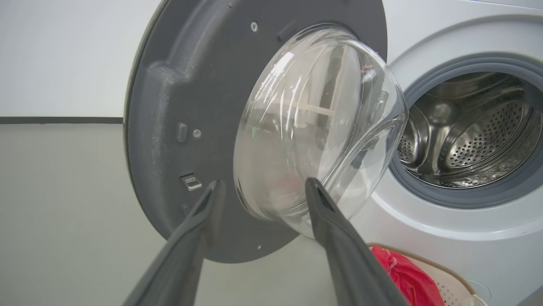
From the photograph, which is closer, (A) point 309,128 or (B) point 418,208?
(A) point 309,128

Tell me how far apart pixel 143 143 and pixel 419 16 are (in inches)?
18.58

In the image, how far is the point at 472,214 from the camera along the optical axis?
440mm

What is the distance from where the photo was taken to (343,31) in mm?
239

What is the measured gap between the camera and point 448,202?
0.457 meters

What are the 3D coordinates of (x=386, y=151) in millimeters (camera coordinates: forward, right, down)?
(312, 176, 7)

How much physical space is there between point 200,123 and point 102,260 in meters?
0.586

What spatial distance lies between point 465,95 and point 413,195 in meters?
0.366

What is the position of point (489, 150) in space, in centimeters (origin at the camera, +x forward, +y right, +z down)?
(60.0, 66.9, 1.0)

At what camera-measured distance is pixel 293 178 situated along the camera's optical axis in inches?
8.36

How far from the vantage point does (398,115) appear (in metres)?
0.289

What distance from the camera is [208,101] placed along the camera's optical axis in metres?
0.158

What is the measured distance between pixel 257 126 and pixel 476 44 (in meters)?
0.437

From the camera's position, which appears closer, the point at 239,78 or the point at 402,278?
the point at 239,78

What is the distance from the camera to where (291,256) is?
601 mm

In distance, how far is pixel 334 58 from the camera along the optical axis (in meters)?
0.210

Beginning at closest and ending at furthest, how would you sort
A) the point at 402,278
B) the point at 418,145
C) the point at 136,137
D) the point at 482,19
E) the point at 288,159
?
the point at 136,137 < the point at 288,159 < the point at 482,19 < the point at 402,278 < the point at 418,145
